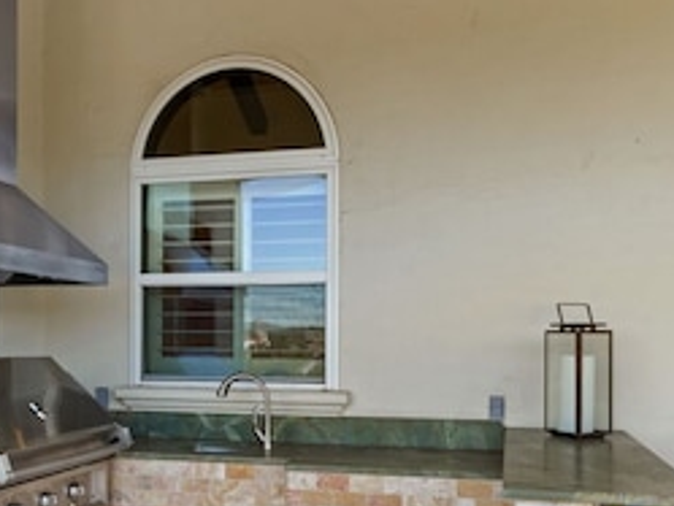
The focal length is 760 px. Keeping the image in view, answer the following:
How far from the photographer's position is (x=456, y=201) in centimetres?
363

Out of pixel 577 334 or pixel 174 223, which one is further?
pixel 174 223

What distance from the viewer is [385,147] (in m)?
3.73

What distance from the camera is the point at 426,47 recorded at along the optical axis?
12.3 ft

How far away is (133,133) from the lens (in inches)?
158

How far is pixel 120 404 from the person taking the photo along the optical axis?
3.87 m

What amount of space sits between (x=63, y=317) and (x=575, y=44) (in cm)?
290

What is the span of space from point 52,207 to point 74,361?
2.77 feet

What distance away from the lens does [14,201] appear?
3127mm

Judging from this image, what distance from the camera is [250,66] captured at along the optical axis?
3.91 metres

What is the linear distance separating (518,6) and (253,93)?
4.37 ft

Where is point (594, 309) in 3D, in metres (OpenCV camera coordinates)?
(1.16, 0.27, 3.46)

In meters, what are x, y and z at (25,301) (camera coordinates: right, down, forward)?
(-1.65, 0.27, 3.92)

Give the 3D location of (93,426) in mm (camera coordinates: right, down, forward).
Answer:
(-1079, 772, 3231)

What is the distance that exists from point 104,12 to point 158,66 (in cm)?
46

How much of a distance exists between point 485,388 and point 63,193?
8.01 ft

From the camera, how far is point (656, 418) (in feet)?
11.0

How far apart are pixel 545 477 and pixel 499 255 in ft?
5.16

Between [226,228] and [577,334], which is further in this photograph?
[226,228]

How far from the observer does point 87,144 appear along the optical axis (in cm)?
408
